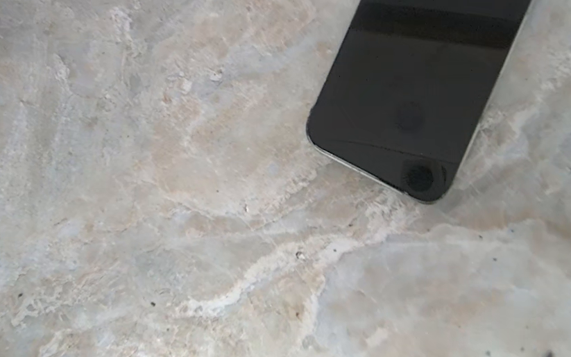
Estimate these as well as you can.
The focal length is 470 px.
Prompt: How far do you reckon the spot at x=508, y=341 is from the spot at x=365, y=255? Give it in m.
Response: 0.068

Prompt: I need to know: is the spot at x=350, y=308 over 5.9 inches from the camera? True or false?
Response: true

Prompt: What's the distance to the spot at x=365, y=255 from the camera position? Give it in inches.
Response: 8.4

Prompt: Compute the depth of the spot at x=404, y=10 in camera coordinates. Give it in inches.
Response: 7.9

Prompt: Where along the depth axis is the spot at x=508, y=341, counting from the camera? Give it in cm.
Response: 19.7

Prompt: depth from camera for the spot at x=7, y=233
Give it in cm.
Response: 26.3

